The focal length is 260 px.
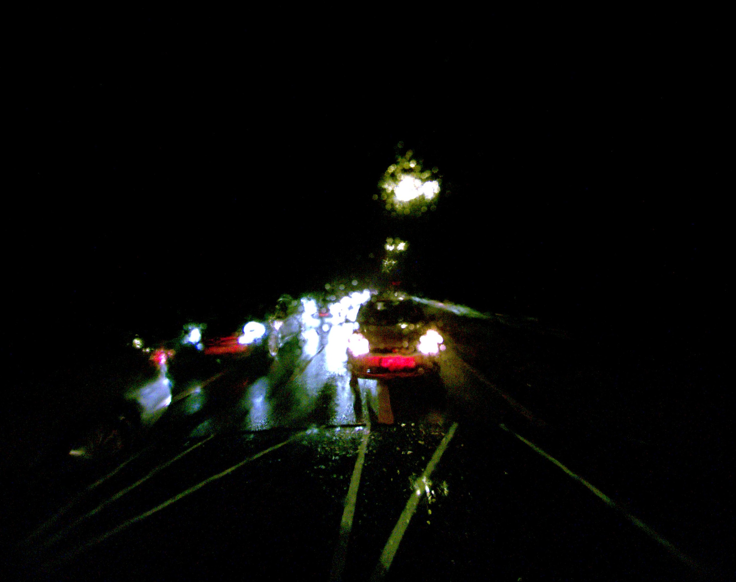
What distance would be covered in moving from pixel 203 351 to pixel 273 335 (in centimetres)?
152

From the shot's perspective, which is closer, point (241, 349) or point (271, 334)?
point (241, 349)

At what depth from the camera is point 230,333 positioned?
5.70 meters

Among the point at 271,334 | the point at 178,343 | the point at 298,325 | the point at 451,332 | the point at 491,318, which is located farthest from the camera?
the point at 451,332

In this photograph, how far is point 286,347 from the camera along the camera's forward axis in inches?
322

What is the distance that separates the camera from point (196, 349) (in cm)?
547

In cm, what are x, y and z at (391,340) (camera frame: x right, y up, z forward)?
(37, -78, 432)

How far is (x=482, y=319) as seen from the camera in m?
8.65

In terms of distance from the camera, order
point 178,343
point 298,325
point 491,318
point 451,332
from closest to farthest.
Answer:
point 178,343
point 491,318
point 298,325
point 451,332

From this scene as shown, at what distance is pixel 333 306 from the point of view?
45.7 ft

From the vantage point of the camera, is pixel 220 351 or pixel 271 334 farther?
pixel 271 334

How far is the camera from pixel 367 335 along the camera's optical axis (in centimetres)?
451

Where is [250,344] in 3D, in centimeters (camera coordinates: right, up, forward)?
(-267, -114, 582)

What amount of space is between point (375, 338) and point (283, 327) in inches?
145

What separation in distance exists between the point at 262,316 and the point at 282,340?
251cm

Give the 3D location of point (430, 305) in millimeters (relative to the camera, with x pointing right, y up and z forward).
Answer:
(3967, -731, 16711)

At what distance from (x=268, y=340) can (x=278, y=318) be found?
0.90 m

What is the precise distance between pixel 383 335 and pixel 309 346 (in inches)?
183

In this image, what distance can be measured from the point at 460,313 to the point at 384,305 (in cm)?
610

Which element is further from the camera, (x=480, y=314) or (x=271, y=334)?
(x=480, y=314)

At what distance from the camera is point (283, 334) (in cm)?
729

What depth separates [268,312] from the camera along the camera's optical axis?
8.92 metres

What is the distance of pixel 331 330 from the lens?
11464 millimetres
